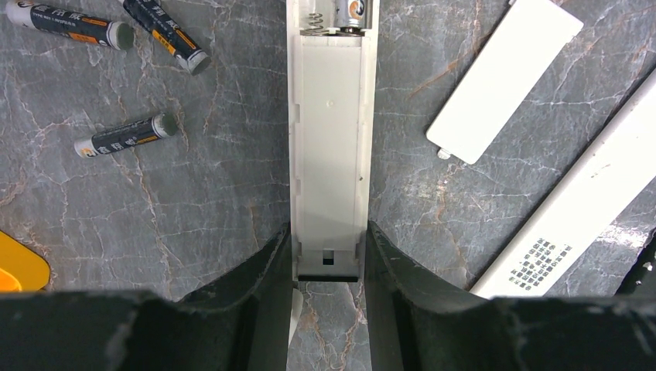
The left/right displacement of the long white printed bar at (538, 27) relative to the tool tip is 2.9 inches to the right.
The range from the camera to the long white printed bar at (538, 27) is 4.6 inches.
